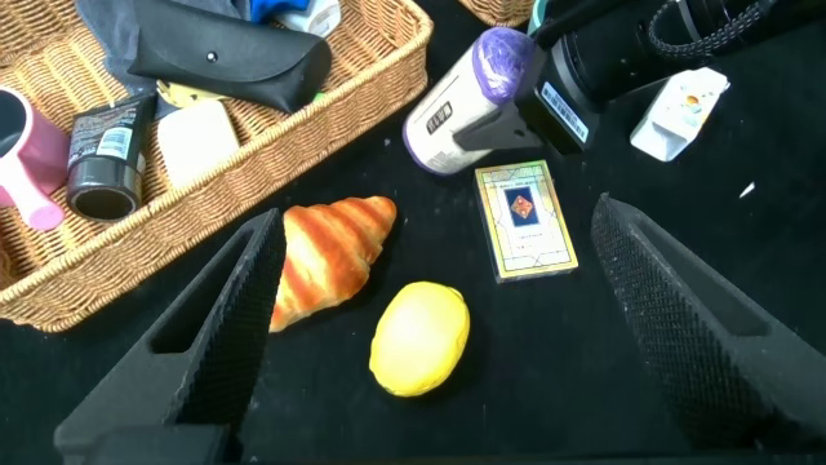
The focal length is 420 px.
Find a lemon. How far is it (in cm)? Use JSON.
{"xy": [422, 330], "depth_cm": 26.6}
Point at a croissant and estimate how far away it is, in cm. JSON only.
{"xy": [337, 233], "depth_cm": 30.5}
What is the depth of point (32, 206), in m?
0.274
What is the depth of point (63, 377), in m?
0.310
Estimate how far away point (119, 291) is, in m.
0.329
